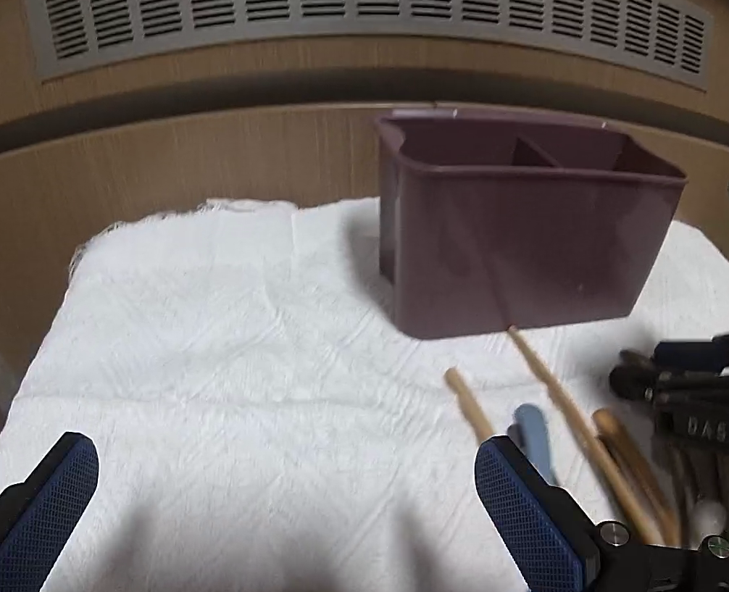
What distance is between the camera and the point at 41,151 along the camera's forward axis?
0.936ft

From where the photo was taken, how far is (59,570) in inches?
5.11

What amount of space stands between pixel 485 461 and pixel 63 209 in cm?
38.5

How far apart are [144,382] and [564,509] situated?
0.211 metres

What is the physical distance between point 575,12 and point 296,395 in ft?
1.120

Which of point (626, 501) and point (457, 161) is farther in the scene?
point (457, 161)

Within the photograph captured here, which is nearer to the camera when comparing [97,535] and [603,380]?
[97,535]

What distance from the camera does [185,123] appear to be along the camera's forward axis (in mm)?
299

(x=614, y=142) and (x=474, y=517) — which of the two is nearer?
(x=474, y=517)

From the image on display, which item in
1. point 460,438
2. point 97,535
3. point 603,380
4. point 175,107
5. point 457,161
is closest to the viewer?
point 97,535

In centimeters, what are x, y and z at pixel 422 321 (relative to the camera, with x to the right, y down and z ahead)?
(3.2, 1.4, 24.5)

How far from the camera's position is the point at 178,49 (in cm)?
26.0

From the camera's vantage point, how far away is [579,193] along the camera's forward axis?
202mm

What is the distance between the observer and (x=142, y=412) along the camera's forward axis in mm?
200

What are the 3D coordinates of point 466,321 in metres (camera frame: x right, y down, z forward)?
(0.058, 0.014, 0.248)

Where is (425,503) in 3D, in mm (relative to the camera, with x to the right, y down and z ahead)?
(29, 88, 176)

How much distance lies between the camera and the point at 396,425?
0.206 metres

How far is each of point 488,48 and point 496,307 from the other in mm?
193

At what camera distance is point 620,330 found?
26.3cm

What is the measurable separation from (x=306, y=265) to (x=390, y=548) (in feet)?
0.630

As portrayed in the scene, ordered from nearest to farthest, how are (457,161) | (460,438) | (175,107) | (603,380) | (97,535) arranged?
1. (97,535)
2. (460,438)
3. (603,380)
4. (457,161)
5. (175,107)

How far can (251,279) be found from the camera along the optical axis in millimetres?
286

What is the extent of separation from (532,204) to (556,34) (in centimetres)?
18.9
